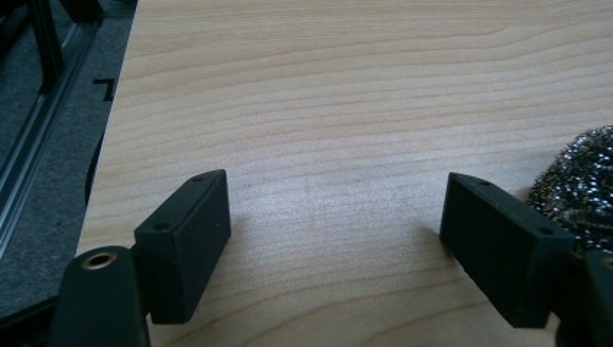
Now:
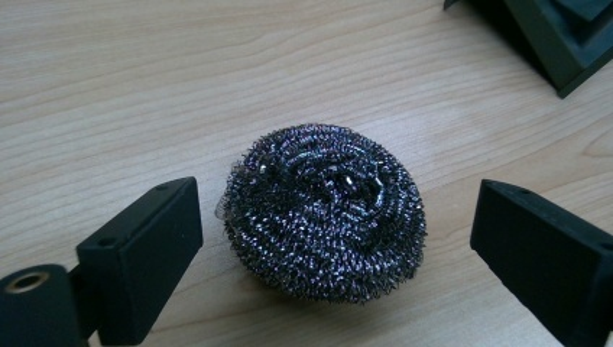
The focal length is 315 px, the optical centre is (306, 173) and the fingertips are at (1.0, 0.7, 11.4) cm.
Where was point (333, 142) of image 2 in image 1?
out of view
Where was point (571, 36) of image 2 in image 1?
out of view
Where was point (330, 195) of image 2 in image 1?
out of view
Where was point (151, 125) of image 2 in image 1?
[392, 103]
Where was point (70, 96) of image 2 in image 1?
[303, 62]
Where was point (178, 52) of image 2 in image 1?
[412, 34]
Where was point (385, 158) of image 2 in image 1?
out of view
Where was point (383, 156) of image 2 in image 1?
out of view
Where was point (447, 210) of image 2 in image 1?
out of view
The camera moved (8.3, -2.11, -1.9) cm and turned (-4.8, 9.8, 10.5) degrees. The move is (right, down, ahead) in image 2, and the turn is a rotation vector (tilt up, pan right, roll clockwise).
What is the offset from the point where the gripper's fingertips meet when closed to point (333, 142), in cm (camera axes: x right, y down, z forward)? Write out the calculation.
Same point in image 1: out of view, so can't triangulate
Depth by eye ≈ 11.8 cm
Right of the camera = (x − centre x) × depth / focal length = (333 − 306) × 11.8 / 315 = 1.0 cm
Down from the camera = (y − centre y) × depth / focal length = (142 − 173) × 11.8 / 315 = -1.2 cm
Offset = (right, down, depth) − fingertips = (1.0, -1.2, 11.8) − (1.0, 0.7, 11.4) = (0.0, -1.9, 0.4) cm
Between the fingers? maybe
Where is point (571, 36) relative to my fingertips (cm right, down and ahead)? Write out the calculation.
Same point in image 1: out of view, so can't triangulate
Depth by eye ≈ 16.9 cm
Right of the camera ≈ 14.4 cm
Down from the camera ≈ -7.4 cm
Offset = (right, down, depth) − fingertips = (14.4, -7.4, 16.9) − (1.0, 0.7, 11.4) = (13.4, -8.1, 5.5) cm
Between the fingers? no
